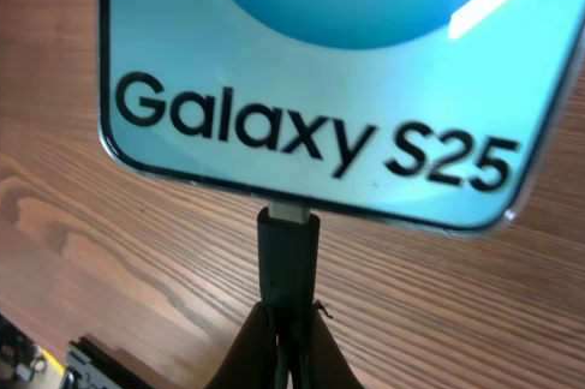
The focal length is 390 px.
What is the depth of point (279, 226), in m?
0.077
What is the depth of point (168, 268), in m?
0.405
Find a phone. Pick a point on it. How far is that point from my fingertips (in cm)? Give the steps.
Where the fingertips would meet: pixel (284, 319), depth ≈ 9.5 cm
Phone: pixel (341, 87), depth ≈ 5.9 cm
Forward = object depth − fingertip depth = 5.9 − 9.5 = -3.6 cm
Right of the fingertips ≈ 0.9 cm
Down from the fingertips ≈ -4.8 cm
Total distance = √(forward² + right² + down²) = √((-3.6)² + 0.9² + (-4.8)²) = 6.1 cm
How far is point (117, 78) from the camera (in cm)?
6.3
